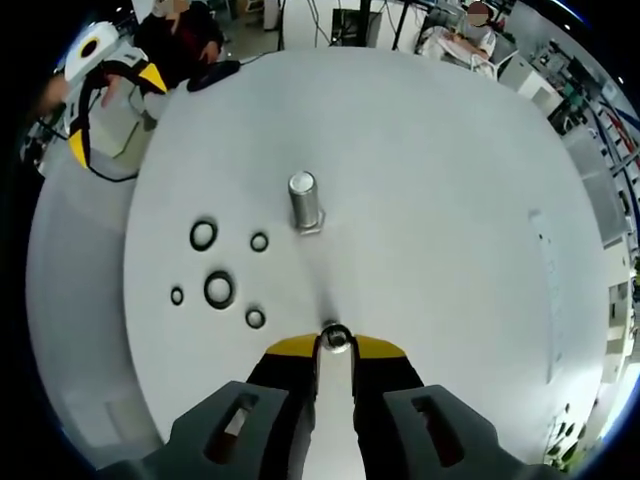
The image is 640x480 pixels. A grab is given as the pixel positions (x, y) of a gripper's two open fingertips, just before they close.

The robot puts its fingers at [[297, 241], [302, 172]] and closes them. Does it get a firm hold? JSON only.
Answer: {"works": true}

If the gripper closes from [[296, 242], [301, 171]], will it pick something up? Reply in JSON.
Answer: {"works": true}

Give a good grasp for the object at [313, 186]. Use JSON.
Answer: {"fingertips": [[278, 208], [332, 201]]}

